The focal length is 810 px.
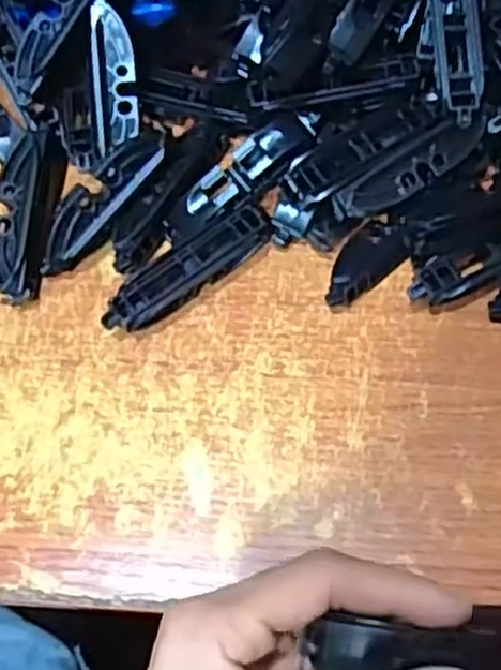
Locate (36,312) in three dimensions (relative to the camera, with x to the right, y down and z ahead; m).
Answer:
(-0.092, -0.010, 0.360)

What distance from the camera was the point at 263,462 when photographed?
32.7 cm

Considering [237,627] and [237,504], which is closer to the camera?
[237,627]

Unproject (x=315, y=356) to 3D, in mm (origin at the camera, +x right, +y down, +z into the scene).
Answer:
(27, 9, 342)

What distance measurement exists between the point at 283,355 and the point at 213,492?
6.3cm

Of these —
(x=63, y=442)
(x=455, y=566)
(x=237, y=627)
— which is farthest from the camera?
(x=63, y=442)

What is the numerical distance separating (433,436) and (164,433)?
0.109 m

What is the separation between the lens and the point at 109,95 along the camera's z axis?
1.193ft

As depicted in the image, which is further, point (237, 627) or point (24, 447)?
point (24, 447)

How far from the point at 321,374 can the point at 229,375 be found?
0.039 metres

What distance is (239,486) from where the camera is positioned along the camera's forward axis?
1.062 feet

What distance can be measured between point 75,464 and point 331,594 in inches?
5.83

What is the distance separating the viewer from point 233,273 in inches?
14.13

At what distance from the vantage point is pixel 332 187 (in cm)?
33.1

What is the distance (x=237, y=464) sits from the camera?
0.327 meters

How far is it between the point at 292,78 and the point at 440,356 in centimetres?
13.0

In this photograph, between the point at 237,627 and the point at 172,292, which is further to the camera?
the point at 172,292

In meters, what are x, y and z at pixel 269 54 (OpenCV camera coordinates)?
(0.008, -0.114, 0.328)

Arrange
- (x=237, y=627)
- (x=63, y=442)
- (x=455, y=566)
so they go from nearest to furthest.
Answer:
(x=237, y=627)
(x=455, y=566)
(x=63, y=442)

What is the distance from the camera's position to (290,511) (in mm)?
319

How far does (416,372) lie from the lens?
0.335 meters

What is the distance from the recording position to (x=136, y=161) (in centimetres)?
35.3
